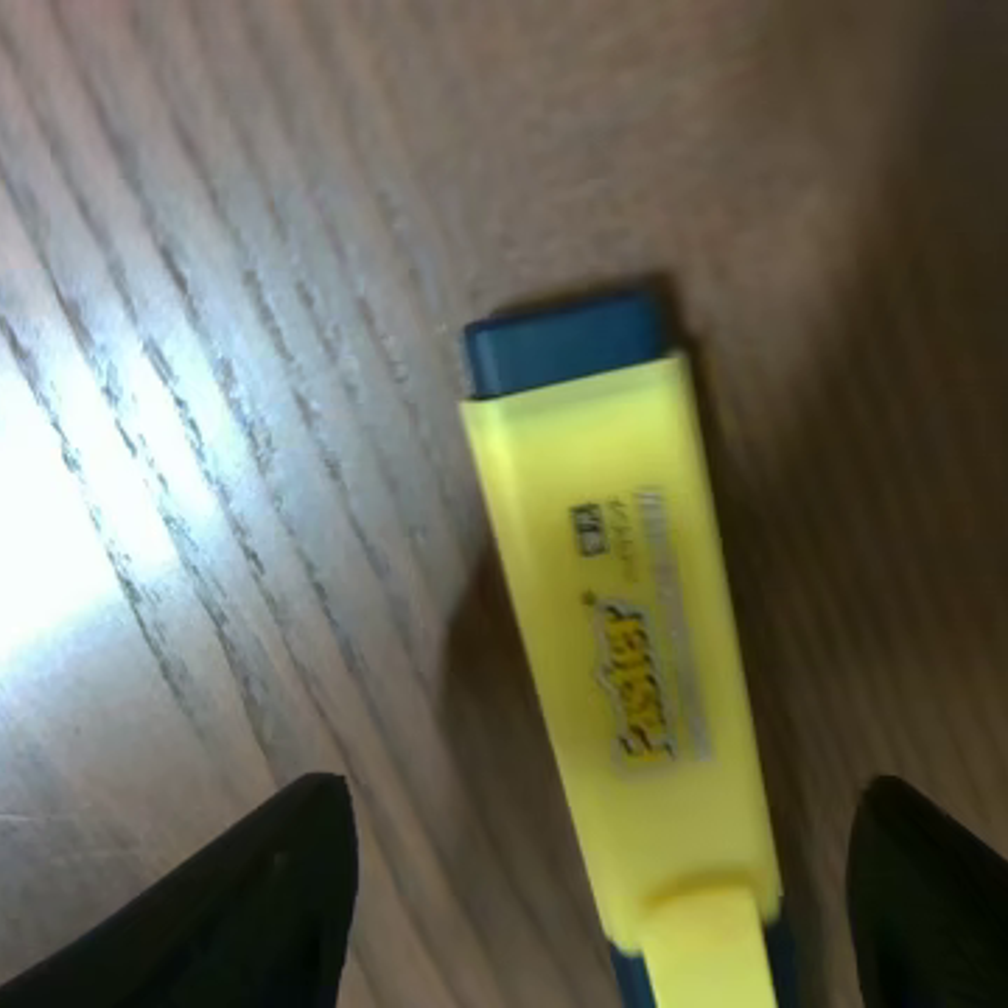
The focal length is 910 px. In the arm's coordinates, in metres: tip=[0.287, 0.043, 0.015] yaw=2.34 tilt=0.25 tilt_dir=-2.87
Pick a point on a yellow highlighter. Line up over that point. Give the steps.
Yellow highlighter: pixel (578, 415)
Spot straight below the gripper: (574, 760)
Gap right in the picture ≈ 0.000 m
Gap up in the picture ≈ 0.042 m
Picture right, in the arm's axes = (cos(yaw), sin(yaw)) = (cos(2.34), sin(2.34)) = (-0.696, 0.718)
Picture up, in the arm's axes = (-sin(yaw), cos(yaw)) = (-0.718, -0.696)
Move = gap right × picture right + gap up × picture up = 0.000 × (-0.696, 0.718) + 0.042 × (-0.718, -0.696) = (-0.030, -0.029) m
Goal = tip + move = (0.287, 0.043) + (-0.030, -0.029) = (0.257, 0.014) m
Distance to move = √((-0.030)² + (-0.029)²) = 0.042 m
Lined up to begin with (within 0.02 m)? 0.042 ≥ 0.02, so no
